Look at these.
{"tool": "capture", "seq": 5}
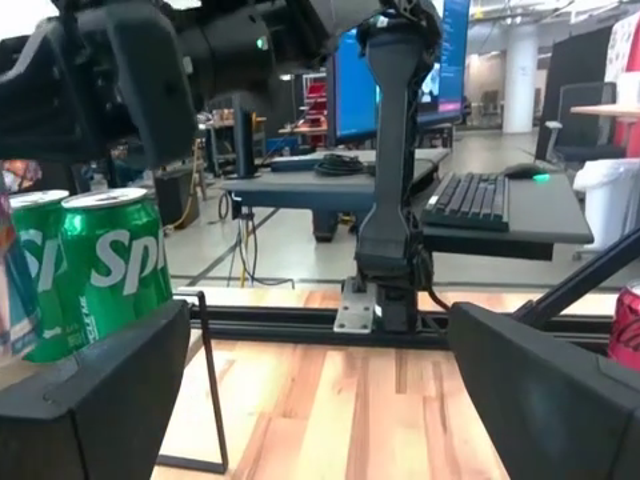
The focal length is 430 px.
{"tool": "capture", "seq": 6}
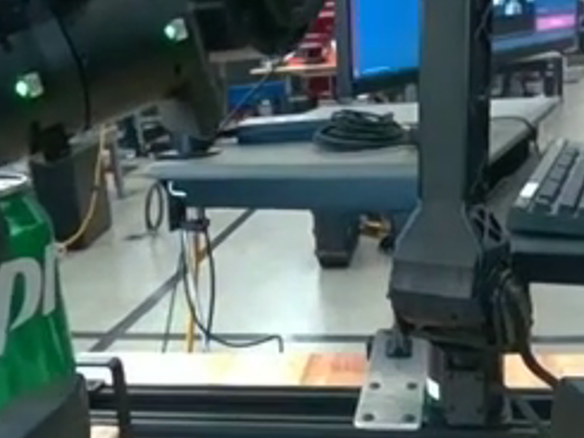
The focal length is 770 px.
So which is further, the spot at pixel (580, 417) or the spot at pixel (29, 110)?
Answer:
the spot at pixel (29, 110)
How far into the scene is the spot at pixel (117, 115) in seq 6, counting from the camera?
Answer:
approximately 0.283m
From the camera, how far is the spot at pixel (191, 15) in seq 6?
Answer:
approximately 0.284m
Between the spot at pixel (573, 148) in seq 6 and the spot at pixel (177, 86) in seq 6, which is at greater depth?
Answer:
the spot at pixel (573, 148) in seq 6
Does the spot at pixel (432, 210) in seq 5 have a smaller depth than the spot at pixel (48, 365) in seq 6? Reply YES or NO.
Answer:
NO
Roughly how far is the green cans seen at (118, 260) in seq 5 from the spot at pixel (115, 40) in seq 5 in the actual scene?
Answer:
approximately 0.156m
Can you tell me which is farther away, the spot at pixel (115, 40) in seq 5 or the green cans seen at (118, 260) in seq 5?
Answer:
the green cans seen at (118, 260) in seq 5
